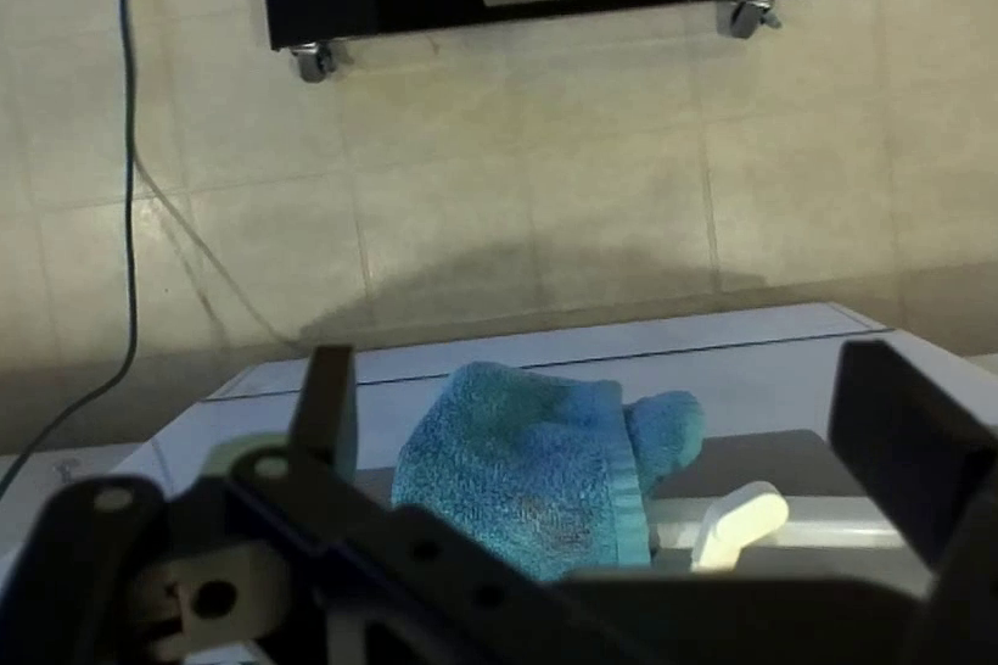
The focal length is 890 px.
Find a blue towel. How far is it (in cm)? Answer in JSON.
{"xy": [516, 479], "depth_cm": 41.7}
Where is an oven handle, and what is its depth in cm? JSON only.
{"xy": [817, 524], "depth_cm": 40.4}
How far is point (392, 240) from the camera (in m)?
1.173
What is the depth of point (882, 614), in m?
0.090
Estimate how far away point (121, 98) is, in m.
1.207
